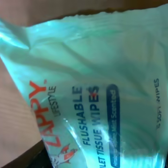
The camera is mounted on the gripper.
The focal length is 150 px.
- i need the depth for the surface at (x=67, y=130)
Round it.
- 7 centimetres.
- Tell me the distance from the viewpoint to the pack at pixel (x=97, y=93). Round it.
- 6 centimetres.
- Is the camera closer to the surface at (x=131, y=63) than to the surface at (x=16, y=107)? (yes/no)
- Yes.
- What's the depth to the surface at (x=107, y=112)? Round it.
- 6 centimetres.
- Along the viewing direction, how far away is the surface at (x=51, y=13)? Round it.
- 8 centimetres.
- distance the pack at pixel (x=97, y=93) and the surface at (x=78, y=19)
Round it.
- 4 centimetres.
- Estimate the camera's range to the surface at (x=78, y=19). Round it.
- 7 centimetres.
